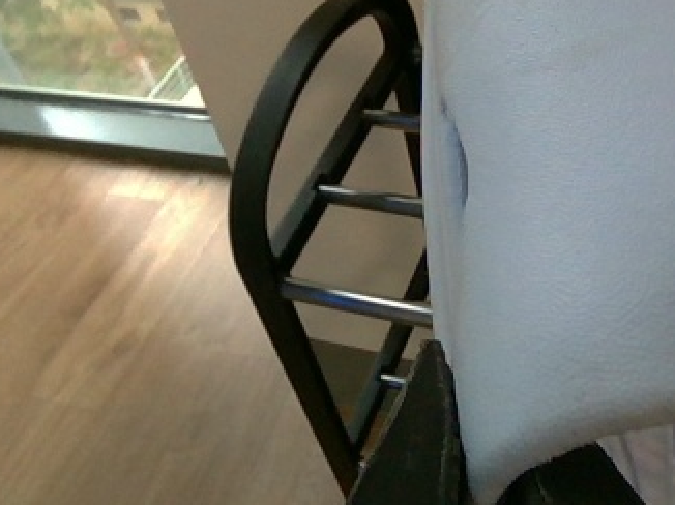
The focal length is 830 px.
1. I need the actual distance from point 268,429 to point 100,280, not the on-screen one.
36.6 centimetres
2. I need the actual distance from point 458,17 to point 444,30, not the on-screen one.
0.3 centimetres
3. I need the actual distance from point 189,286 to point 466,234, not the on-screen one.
103.0 centimetres
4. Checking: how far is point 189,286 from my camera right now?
109.6 centimetres
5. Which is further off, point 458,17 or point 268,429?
point 268,429
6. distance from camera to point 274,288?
35.9 centimetres
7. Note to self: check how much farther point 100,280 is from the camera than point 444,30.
104.3 centimetres
